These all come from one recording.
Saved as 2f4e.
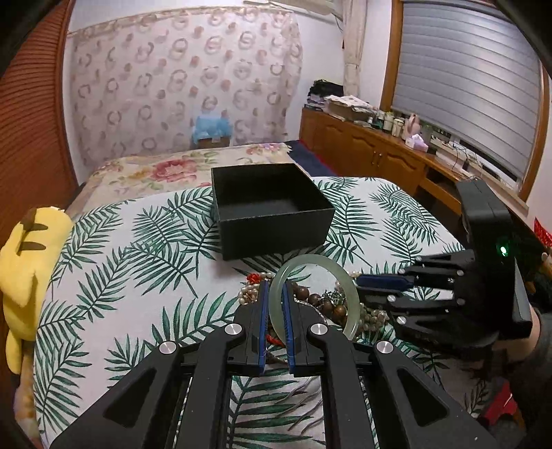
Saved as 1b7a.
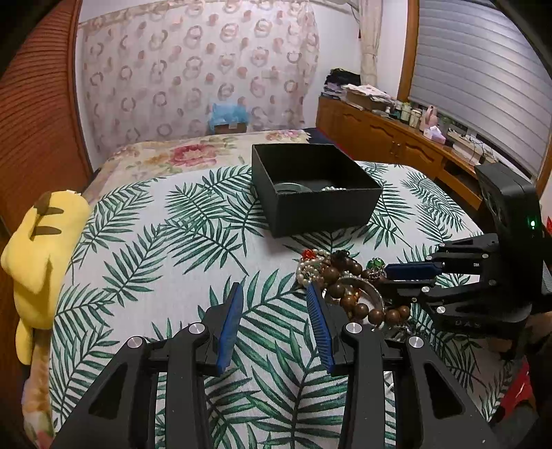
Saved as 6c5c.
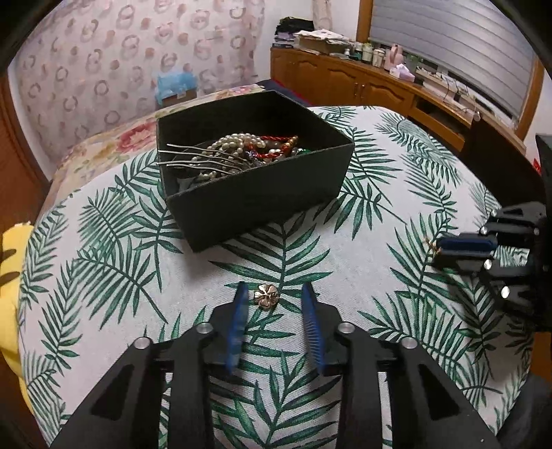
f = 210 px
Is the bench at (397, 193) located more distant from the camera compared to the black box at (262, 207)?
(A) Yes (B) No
A
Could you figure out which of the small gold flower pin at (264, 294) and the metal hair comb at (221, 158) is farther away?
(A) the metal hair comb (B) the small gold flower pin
A
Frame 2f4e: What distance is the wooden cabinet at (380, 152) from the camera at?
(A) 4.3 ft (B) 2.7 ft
A
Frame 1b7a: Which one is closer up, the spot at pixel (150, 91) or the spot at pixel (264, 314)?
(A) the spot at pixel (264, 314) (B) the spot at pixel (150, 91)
A
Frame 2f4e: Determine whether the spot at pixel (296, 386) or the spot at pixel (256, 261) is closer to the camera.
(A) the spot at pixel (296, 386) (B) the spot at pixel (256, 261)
A
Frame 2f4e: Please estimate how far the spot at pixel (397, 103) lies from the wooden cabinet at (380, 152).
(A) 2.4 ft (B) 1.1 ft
A
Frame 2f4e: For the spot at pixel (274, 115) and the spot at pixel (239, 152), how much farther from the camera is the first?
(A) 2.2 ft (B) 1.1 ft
A
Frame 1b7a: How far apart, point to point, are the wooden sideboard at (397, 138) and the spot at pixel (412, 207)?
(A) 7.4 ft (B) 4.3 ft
B
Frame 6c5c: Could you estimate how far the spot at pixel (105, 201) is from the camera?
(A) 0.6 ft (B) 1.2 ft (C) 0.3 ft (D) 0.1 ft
A
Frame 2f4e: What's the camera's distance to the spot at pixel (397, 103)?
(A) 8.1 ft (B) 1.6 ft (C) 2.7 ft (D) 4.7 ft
D
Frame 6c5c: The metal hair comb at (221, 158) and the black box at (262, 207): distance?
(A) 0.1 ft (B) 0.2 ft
B
